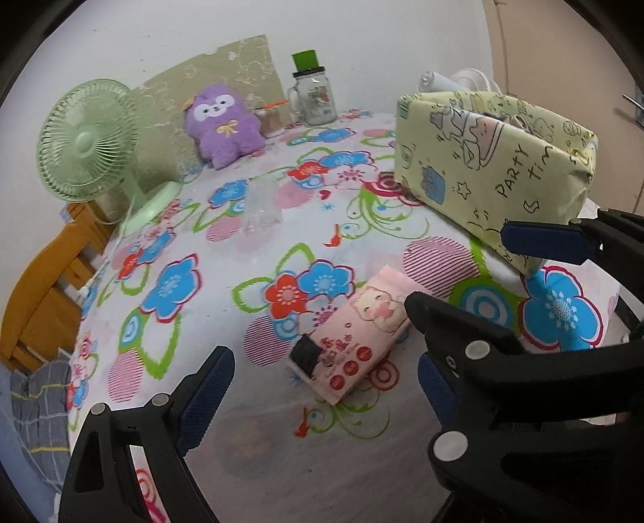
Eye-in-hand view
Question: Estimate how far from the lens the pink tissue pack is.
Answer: 139 mm

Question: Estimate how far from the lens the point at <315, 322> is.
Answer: 162 mm

